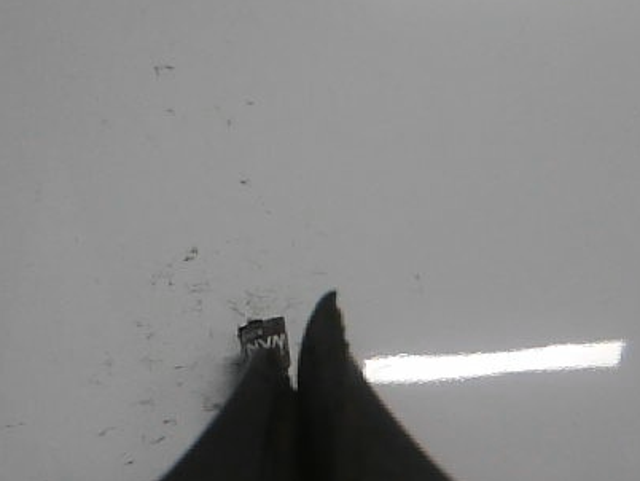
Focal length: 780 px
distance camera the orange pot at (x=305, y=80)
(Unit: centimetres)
can't see any orange pot
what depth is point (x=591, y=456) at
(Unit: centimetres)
33.5
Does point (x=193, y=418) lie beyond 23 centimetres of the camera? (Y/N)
Y
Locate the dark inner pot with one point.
dark inner pot not found
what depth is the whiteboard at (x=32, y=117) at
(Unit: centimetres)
36.4
